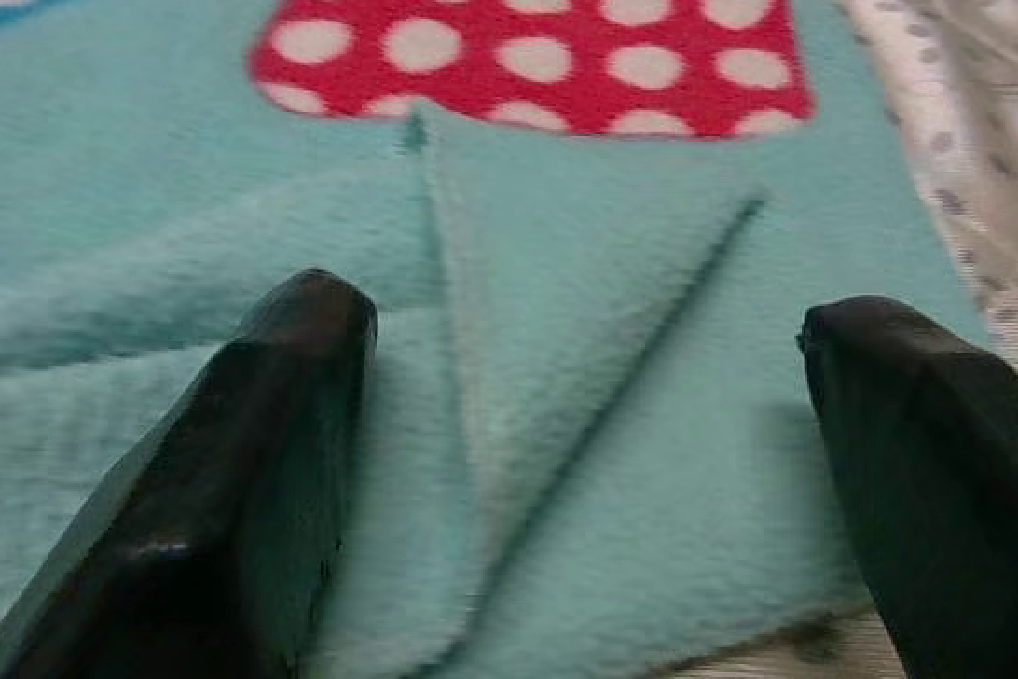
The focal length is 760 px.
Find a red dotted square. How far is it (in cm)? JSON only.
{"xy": [590, 6], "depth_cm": 21.0}
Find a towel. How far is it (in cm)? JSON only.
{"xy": [593, 497], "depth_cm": 10.6}
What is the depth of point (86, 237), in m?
0.138
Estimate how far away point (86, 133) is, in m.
0.158
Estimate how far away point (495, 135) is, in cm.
16.2
